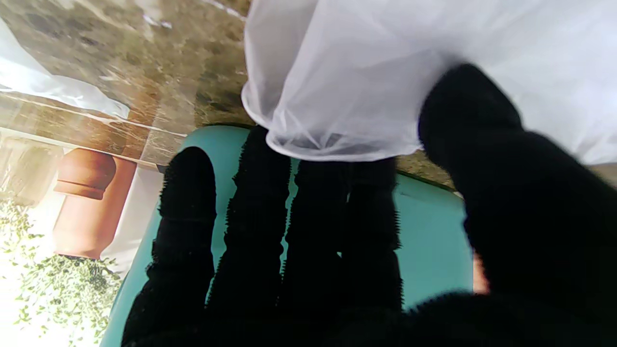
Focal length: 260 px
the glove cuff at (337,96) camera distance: 86 millimetres
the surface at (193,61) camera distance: 109 millimetres
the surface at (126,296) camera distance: 135 millimetres
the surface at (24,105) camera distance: 235 millimetres
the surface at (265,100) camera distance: 91 millimetres
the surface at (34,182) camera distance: 398 millimetres
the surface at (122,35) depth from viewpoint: 102 millimetres
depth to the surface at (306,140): 95 millimetres
